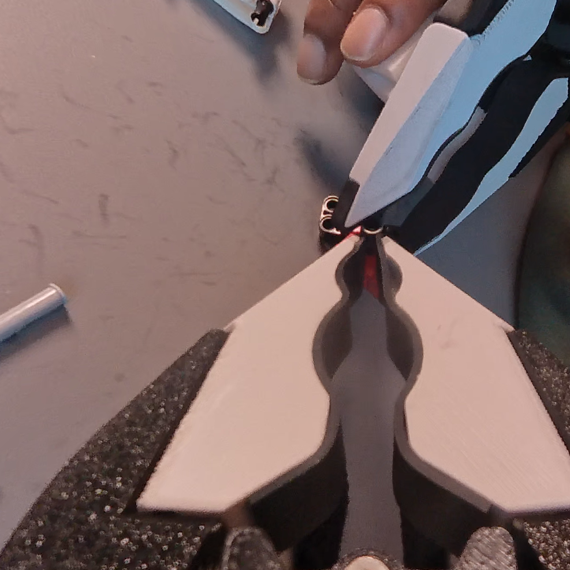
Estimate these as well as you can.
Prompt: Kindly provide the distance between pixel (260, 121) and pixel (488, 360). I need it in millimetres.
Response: 125 mm.

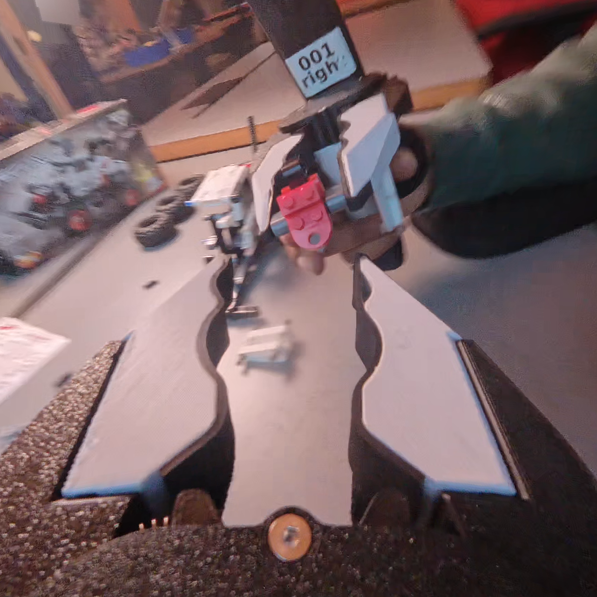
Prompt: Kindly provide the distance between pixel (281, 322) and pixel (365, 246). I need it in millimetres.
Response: 105 mm.

